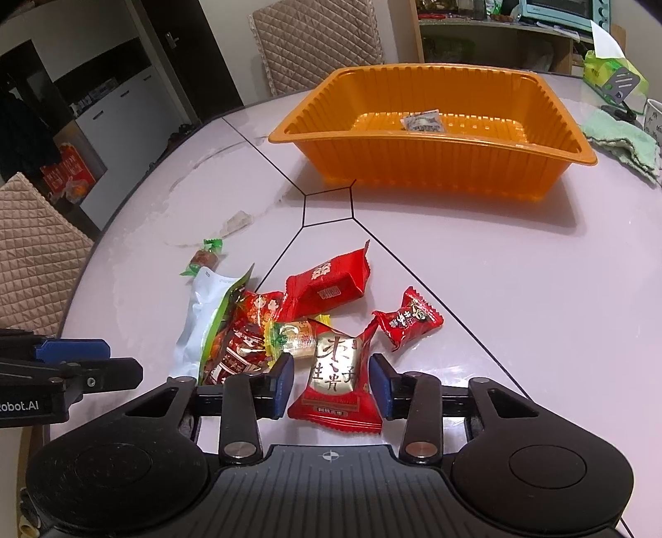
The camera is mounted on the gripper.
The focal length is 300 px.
<question>What's the depth to the point at x=416, y=277?</question>
<answer>21.5cm.</answer>
<question>nearer the camera? the point at x=236, y=367 or the point at x=231, y=255</question>
<answer>The point at x=236, y=367.</answer>
<question>Estimate how far the point at x=272, y=325 lies from the point at x=336, y=63 in the physical scene.</question>
<answer>109.5cm.</answer>
<question>Work out how far the point at x=272, y=325 is from the camera's viewpoint.</question>
<answer>19.6cm.</answer>
<question>In this picture, how far from the camera is the point at x=336, y=63?</question>
<answer>90.7cm.</answer>
<question>Say which is nearer to the lens: the point at x=487, y=123 or the point at x=349, y=357.</question>
<answer>The point at x=349, y=357.</answer>
<question>Give me the direct distance from the point at x=487, y=123 to the point at x=236, y=367.</question>
<answer>38.0cm.</answer>
